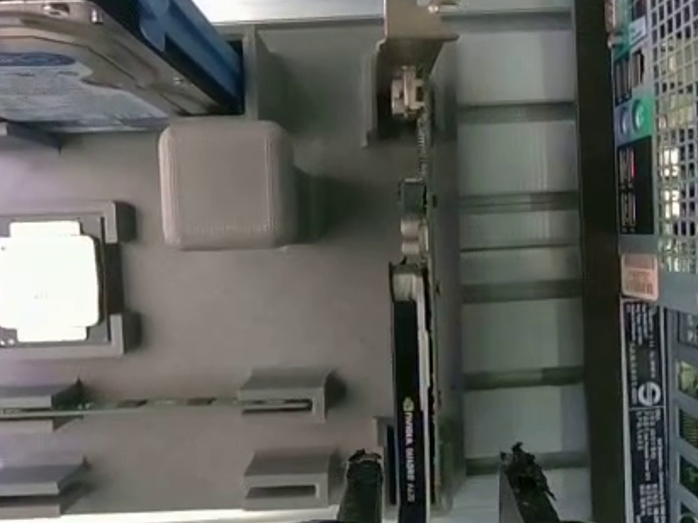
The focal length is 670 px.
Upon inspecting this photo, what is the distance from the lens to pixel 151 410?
0.916 feet

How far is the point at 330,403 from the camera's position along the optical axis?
29.8 centimetres

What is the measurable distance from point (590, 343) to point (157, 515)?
0.687 ft

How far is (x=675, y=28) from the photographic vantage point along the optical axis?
0.698ft

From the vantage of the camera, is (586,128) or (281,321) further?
(281,321)

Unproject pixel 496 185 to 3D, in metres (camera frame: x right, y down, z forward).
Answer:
(0.066, -0.034, 0.295)

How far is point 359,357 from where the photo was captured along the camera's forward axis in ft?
0.974

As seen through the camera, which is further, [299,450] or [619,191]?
[299,450]

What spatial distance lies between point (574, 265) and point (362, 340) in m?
0.101

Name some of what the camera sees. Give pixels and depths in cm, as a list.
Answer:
- gpu [411,376]: 21.9 cm

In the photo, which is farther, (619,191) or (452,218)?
(452,218)

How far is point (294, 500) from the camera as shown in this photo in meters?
0.277

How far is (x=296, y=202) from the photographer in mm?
165

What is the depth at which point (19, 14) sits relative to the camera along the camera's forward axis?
0.495ft

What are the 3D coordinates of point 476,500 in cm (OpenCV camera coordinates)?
(5.9, 11.0, 30.1)

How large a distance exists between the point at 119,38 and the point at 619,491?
0.260 metres

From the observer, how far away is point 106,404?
0.288m

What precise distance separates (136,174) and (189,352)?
8.0cm
